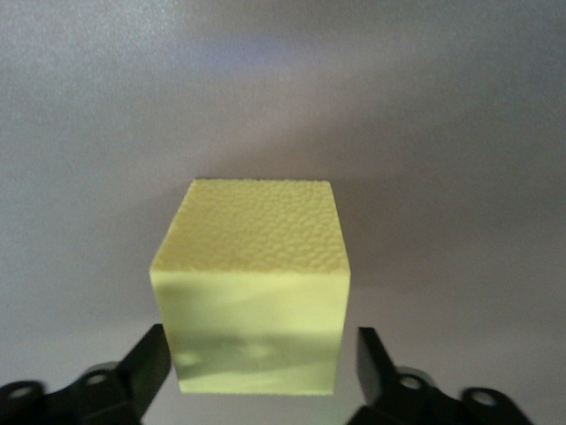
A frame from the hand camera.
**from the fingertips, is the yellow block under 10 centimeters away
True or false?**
True

